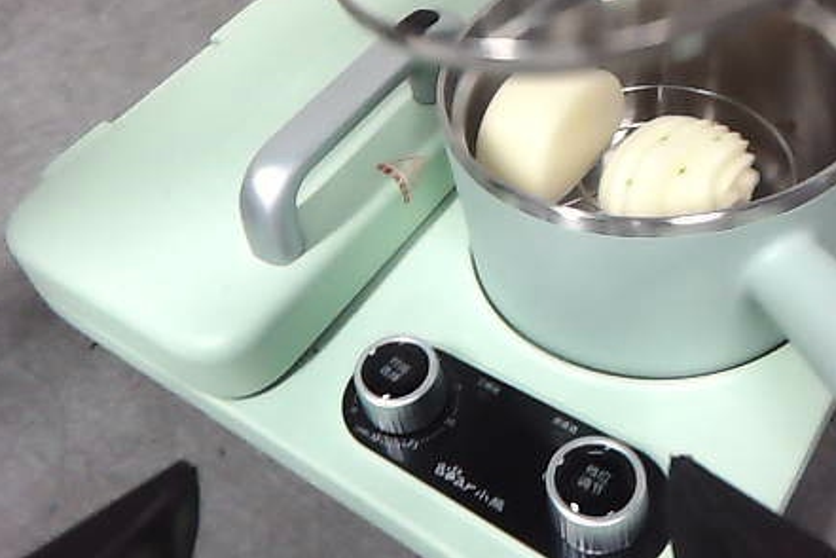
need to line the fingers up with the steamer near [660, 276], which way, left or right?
Right
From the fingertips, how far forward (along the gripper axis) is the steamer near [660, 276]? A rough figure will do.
About 16 centimetres
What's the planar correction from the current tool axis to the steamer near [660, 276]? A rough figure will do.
7 centimetres to the right and 3 centimetres down
